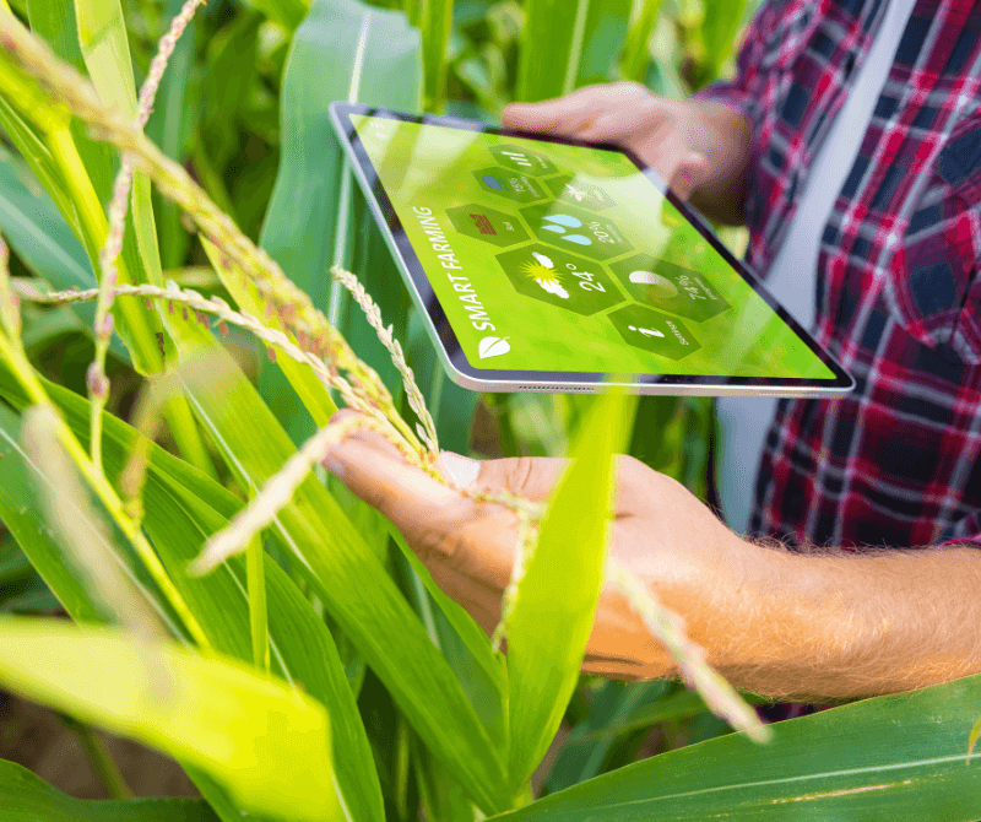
Length of the straight line joining the tablet near [567, 265] and the sunlit leaf blade near [350, 580]?
1) 59.1 cm
2) 32.6 cm
3) 107.2 cm
4) 18.0 cm
Answer:
4) 18.0 cm
depth from camera for the tablet near [567, 265]
1) 36.9 cm
2) 59.4 cm
Answer:
1) 36.9 cm
What is the true length of the tablet near [567, 265], not its size in pixels?
1) 13.5 cm
2) 27.5 cm
Answer:
2) 27.5 cm
